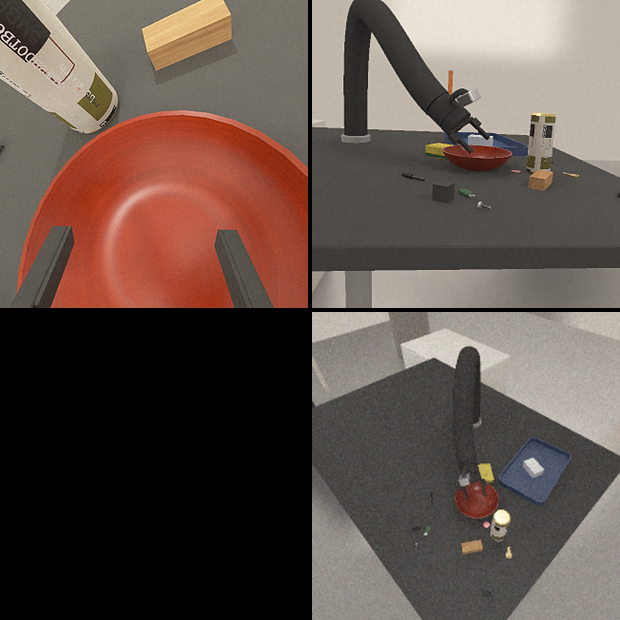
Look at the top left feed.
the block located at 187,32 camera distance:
17 centimetres
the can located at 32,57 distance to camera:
12 centimetres
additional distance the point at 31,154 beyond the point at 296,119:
7 centimetres
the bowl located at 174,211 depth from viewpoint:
14 centimetres
